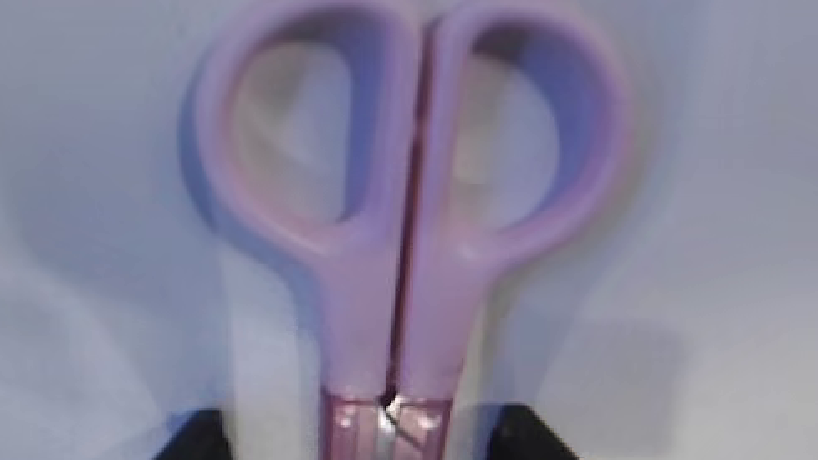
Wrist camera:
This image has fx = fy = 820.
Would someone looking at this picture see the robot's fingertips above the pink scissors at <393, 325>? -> no
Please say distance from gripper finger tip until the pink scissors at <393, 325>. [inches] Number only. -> 0.8
